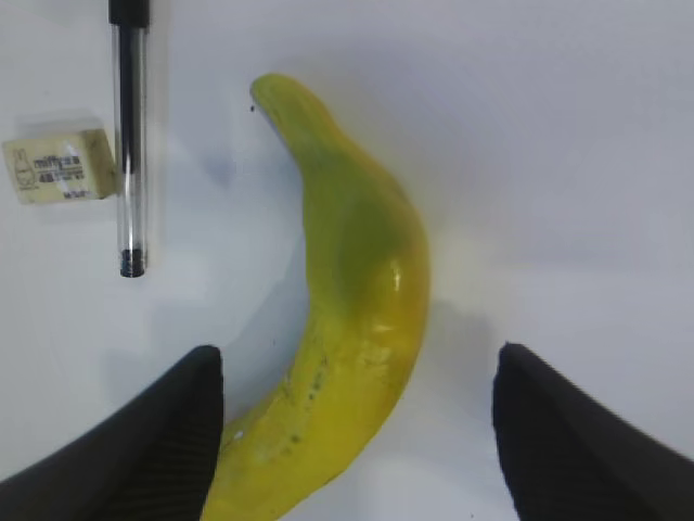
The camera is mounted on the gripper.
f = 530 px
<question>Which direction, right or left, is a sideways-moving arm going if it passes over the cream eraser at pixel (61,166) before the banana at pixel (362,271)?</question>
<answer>right</answer>
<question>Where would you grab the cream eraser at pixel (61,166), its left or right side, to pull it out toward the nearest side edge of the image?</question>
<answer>left</answer>
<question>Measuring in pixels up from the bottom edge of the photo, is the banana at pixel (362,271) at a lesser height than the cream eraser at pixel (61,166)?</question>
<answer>yes</answer>
